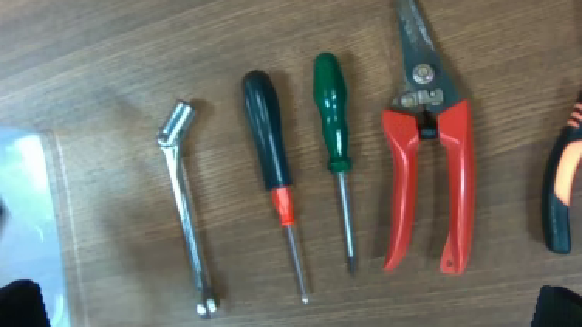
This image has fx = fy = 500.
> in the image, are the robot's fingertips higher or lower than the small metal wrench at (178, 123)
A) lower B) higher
A
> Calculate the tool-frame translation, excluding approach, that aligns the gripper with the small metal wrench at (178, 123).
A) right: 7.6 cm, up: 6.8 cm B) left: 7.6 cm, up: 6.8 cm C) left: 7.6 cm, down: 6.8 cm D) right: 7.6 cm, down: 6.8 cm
C
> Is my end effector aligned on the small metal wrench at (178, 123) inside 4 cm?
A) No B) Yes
A
